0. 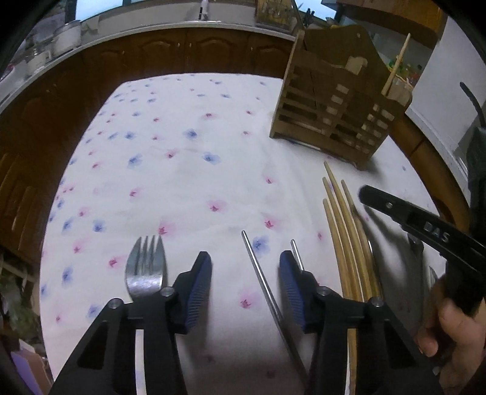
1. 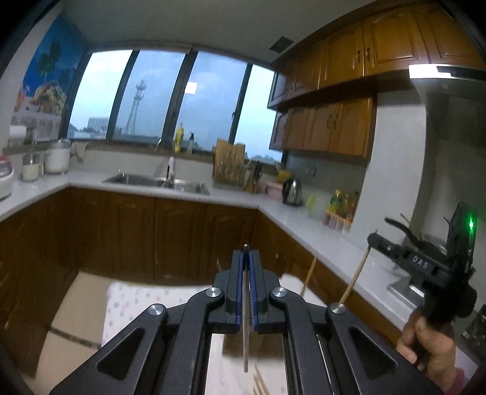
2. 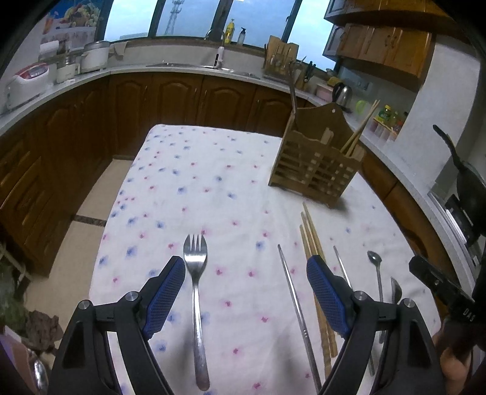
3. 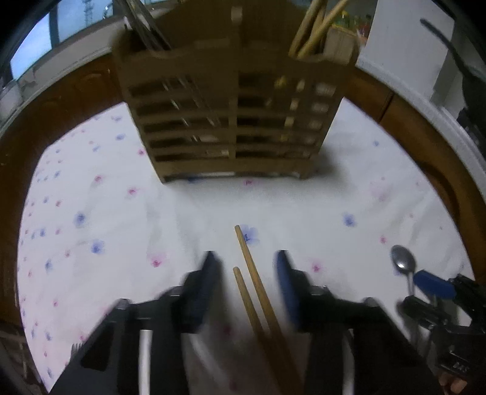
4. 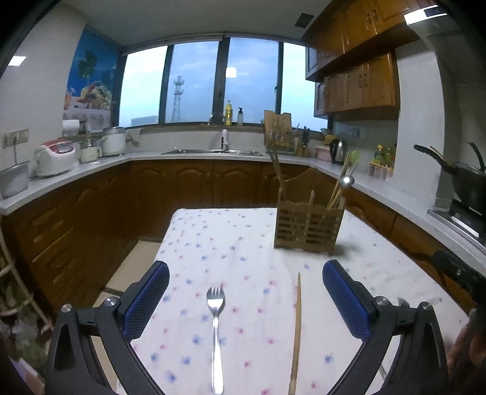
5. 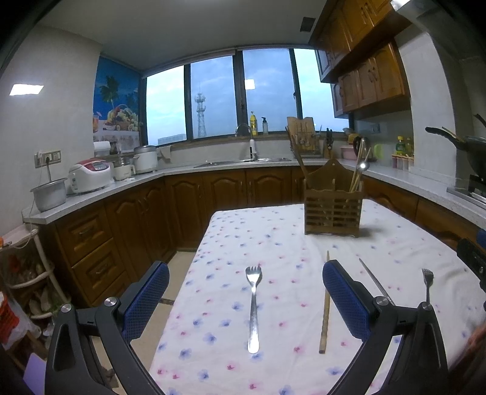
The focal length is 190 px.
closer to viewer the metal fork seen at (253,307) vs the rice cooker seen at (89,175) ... the metal fork
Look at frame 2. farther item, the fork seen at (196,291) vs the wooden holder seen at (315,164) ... the wooden holder
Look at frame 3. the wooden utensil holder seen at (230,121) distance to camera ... 5.3 in
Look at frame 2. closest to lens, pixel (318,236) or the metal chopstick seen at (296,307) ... the metal chopstick seen at (296,307)
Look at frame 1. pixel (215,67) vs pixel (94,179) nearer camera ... pixel (94,179)
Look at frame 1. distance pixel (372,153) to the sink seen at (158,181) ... 60.6 in
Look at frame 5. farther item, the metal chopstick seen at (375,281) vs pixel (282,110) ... pixel (282,110)
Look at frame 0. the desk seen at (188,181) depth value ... 8.1 in
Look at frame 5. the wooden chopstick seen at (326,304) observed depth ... 8.9 in
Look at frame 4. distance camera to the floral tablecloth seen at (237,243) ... 16.7 in
